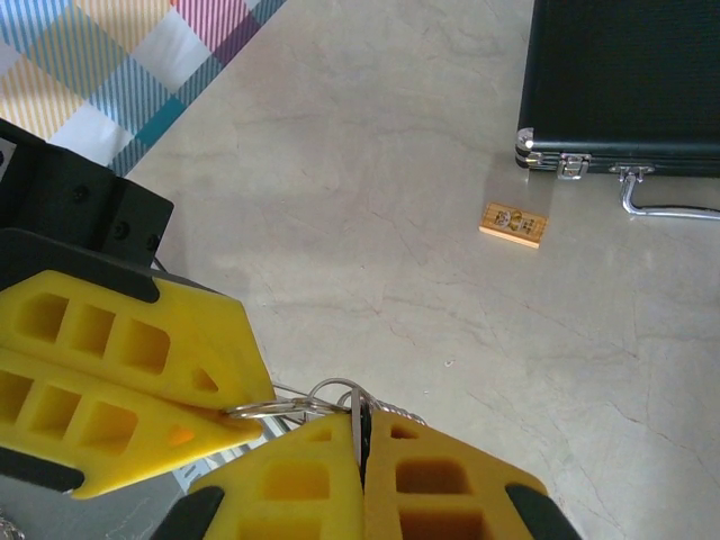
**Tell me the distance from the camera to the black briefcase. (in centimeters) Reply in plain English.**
By my estimate, the black briefcase is 38.3 cm from the camera.

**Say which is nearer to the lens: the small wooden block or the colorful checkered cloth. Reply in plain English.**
In the comparison between the small wooden block and the colorful checkered cloth, the closer to the camera is the small wooden block.

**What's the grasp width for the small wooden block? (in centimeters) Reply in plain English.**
To fit around the small wooden block, the fingers should spread 3.2 cm.

